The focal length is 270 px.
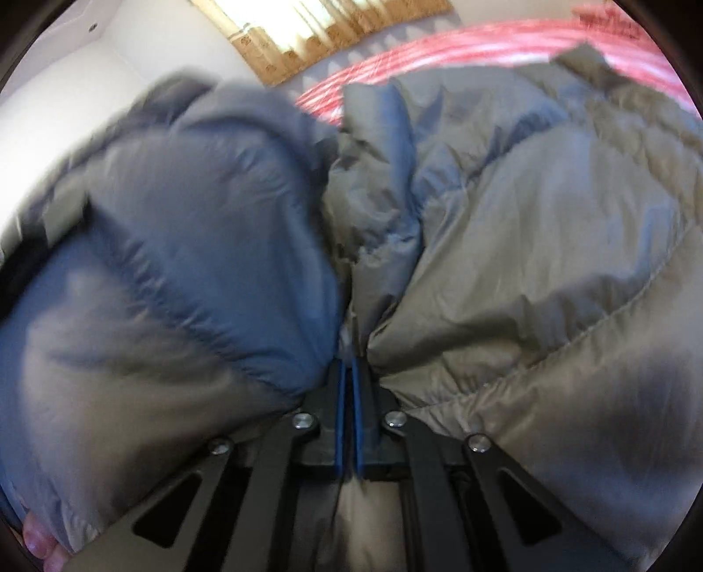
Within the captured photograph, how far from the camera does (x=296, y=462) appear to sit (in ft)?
0.210

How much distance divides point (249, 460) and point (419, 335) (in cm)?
7.5

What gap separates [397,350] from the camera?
0.106 meters

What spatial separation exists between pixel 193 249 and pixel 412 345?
0.087 m

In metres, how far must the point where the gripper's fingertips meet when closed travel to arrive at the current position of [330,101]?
0.619

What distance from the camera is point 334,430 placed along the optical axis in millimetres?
76

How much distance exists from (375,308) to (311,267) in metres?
0.033

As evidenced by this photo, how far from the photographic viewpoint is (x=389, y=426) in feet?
0.248

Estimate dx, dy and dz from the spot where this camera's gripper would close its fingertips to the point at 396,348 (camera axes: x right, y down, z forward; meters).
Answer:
(0.021, -0.017, -0.023)

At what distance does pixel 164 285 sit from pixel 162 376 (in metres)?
0.028

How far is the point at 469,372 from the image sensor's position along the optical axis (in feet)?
0.296

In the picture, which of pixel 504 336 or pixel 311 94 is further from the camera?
pixel 311 94

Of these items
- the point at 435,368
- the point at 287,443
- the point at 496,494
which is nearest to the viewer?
the point at 496,494

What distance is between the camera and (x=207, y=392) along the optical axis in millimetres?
73

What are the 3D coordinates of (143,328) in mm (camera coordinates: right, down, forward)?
(-61, 8, 64)

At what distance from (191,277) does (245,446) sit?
0.054 m

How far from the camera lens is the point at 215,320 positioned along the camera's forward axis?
78 mm

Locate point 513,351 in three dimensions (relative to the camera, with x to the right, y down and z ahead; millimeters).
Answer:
(63, 19, 84)

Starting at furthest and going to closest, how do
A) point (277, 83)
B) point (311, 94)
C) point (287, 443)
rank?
point (277, 83), point (311, 94), point (287, 443)

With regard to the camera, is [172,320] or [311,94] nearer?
[172,320]

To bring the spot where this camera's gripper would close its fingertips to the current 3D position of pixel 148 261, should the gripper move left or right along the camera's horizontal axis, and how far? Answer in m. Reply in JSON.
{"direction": "left", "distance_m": 0.059}

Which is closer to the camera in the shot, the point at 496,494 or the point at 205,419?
the point at 496,494

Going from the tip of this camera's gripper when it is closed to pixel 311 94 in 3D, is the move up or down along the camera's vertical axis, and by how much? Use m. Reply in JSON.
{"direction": "up", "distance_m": 0.775}

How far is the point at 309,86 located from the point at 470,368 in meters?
2.233

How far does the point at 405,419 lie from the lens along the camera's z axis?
0.077 m

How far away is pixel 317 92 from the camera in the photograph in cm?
71.2

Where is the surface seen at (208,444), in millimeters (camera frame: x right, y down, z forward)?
(-41, 44, 65)
